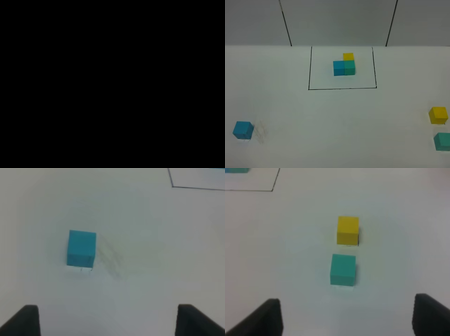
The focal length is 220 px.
The range from the camera to the sky-blue cube near x=81, y=247 is 331 mm.
In camera coordinates, pixel x=68, y=313 has a depth of 343 mm.
Of pixel x=185, y=324 and pixel x=207, y=180, the one with the larger depth is pixel x=207, y=180.
The sky-blue cube near x=81, y=247 and pixel x=194, y=236 are 246 mm apart.
The z-distance from the camera to pixel x=68, y=331 is 331 mm.
In this image, the depth of pixel x=194, y=236 is roughly 452 mm.
Pixel x=32, y=213 appears at a camera distance of 410 mm.
